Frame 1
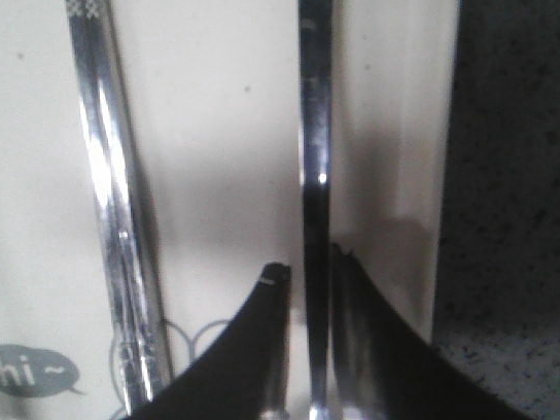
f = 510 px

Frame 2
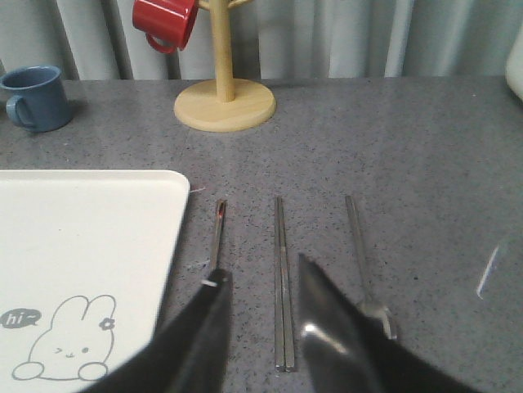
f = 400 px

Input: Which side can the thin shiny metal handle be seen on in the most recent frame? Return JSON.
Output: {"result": "right"}
